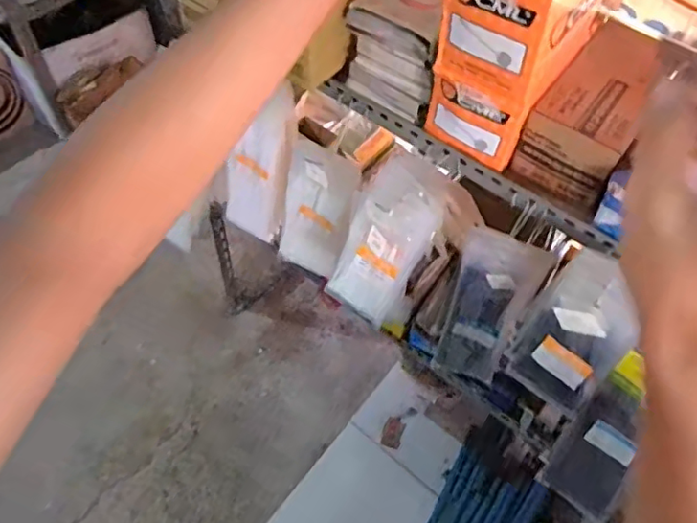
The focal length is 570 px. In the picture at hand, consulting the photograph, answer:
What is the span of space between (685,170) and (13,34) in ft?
7.026

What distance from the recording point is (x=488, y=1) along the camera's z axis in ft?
1.705

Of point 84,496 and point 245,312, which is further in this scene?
point 245,312

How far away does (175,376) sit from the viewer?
5.563 ft

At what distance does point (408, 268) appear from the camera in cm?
76.1

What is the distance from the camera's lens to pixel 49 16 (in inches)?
73.05

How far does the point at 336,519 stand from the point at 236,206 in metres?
0.886

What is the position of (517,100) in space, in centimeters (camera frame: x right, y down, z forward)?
(18.2, -17.3, 58.9)

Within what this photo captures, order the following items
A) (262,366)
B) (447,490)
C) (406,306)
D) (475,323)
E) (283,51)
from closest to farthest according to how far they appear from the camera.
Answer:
1. (283,51)
2. (475,323)
3. (406,306)
4. (447,490)
5. (262,366)

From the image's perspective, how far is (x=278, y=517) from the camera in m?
1.496

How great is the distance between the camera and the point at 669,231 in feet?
0.777

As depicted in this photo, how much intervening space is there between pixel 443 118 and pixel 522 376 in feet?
1.096

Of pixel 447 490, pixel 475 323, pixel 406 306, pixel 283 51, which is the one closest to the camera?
pixel 283 51

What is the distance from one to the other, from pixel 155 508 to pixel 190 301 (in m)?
0.547

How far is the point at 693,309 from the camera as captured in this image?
9.42 inches

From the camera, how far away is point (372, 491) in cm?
151.9

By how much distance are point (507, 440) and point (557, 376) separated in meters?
0.911

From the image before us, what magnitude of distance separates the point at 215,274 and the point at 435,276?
3.013 ft

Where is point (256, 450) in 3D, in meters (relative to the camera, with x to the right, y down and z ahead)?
(-0.239, 0.492, 1.597)

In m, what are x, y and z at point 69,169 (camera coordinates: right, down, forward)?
(-0.141, -0.048, 0.295)

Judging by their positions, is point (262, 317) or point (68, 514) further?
point (262, 317)

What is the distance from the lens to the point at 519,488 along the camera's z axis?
1.446m

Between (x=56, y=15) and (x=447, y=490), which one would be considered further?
(x=56, y=15)
